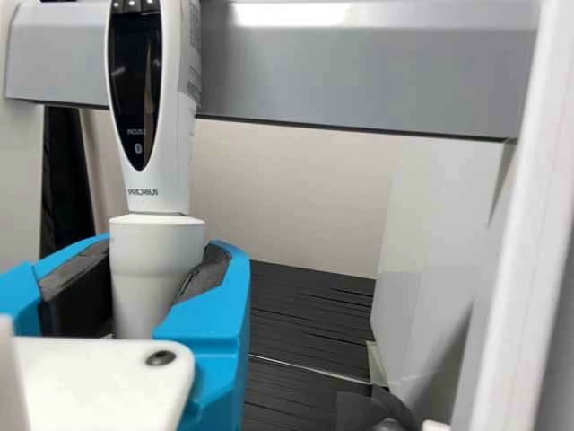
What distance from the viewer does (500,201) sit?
0.15 m

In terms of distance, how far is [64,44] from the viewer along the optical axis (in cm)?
19.9

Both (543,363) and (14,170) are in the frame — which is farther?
(14,170)

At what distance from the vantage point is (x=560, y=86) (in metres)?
0.13

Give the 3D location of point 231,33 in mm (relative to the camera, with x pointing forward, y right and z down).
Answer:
(171, -24, -79)

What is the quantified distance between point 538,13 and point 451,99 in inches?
1.52

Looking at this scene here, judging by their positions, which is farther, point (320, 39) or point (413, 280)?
point (413, 280)

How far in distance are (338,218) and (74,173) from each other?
734mm

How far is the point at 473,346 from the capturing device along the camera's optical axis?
0.511ft

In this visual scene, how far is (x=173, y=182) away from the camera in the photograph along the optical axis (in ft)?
0.37

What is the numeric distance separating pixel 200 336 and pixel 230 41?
138 mm

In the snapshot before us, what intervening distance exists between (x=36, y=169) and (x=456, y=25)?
23.5cm

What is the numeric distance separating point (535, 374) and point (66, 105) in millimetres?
243

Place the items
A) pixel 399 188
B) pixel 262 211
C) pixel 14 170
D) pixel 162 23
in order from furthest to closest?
pixel 262 211 → pixel 399 188 → pixel 14 170 → pixel 162 23

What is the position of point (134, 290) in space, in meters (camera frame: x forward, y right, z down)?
(0.108, -0.042, 0.020)

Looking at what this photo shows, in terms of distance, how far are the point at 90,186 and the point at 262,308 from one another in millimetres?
763

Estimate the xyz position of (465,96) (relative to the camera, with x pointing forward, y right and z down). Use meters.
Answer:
(0.146, 0.066, -0.044)

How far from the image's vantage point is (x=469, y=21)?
0.474 ft

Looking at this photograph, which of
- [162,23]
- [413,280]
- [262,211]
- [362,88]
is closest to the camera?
[162,23]

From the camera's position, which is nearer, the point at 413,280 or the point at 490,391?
the point at 490,391

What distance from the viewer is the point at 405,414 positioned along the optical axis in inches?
11.28

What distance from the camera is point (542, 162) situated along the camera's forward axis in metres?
0.13

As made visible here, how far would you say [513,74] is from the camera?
14.1 cm
